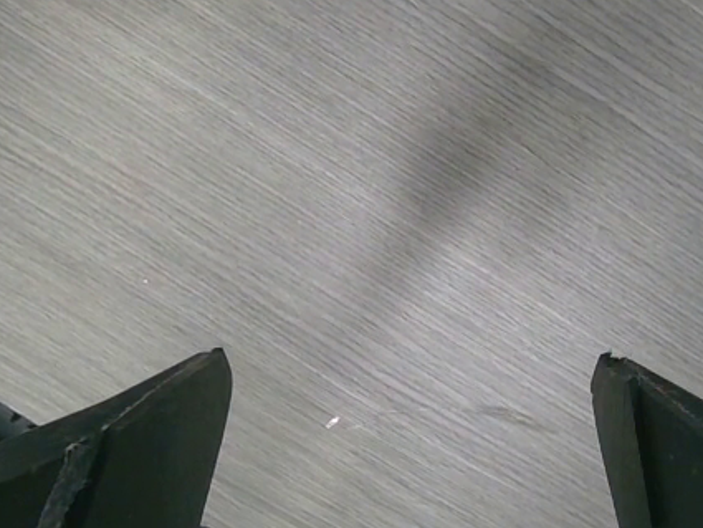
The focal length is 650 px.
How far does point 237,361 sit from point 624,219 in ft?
0.62

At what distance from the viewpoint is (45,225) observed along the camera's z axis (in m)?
0.32

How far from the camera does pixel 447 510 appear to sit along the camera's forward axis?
1.036ft

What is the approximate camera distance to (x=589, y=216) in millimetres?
263

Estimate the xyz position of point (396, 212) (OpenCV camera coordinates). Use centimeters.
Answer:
(2.0, -2.2, 28.1)

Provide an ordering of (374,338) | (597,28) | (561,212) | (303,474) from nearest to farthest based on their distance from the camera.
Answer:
1. (597,28)
2. (561,212)
3. (374,338)
4. (303,474)

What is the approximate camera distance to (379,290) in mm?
292

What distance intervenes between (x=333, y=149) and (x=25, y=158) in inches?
5.63

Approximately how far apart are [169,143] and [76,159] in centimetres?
4.6

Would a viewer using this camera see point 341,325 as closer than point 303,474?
Yes

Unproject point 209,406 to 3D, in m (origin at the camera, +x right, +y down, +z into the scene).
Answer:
(-0.030, 0.030, 0.140)

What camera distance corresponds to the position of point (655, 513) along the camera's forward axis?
0.11 meters

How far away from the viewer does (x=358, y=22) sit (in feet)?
0.86

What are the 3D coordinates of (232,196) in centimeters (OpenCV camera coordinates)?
(-5.2, -3.0, 29.5)

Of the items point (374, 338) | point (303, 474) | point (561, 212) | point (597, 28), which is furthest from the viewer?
point (303, 474)

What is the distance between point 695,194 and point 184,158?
218 mm

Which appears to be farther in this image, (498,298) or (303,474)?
(303,474)

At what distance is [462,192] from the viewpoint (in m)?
0.27

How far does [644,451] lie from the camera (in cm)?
11.2

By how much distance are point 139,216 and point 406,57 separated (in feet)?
0.46

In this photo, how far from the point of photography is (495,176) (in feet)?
0.88

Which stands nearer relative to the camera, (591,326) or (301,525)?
(591,326)

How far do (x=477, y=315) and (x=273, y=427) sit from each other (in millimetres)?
117
